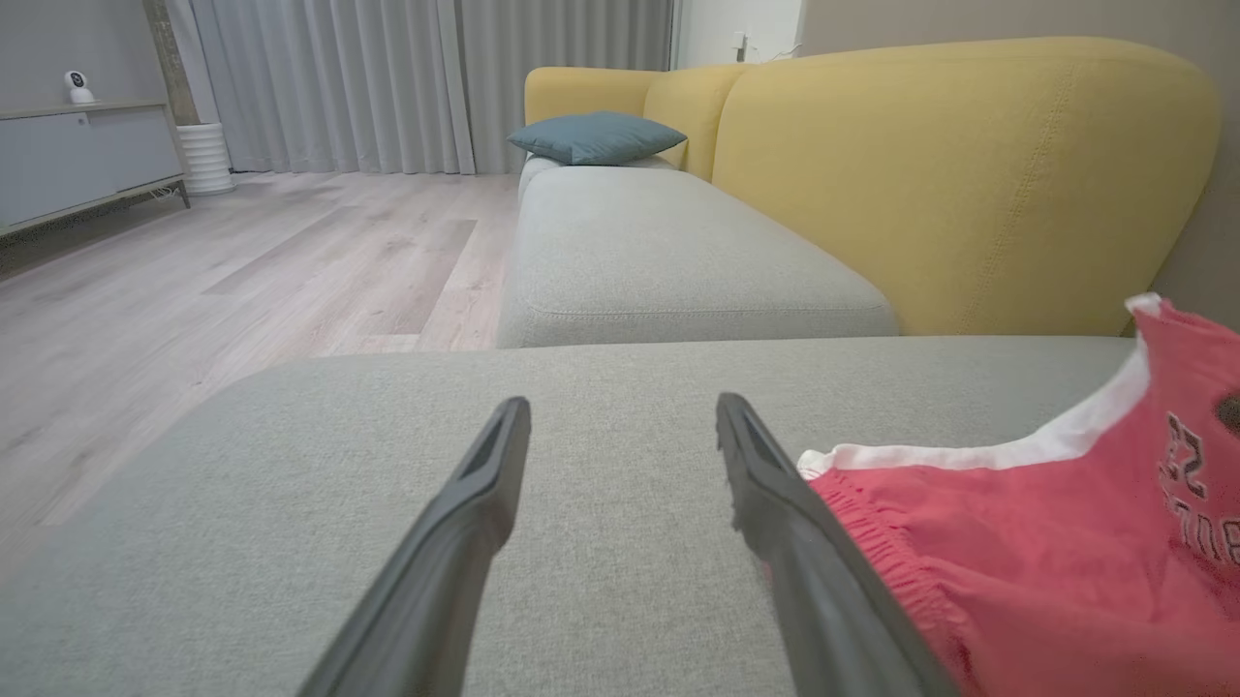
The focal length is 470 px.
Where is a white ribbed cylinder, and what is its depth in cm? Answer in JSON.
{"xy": [204, 156], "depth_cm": 248.7}
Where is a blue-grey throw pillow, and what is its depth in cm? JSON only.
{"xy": [595, 136], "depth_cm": 156.6}
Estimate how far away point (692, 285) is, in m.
0.64
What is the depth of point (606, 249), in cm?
71.1
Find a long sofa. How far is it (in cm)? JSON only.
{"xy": [968, 174], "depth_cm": 59.3}
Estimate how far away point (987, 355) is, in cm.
43.0
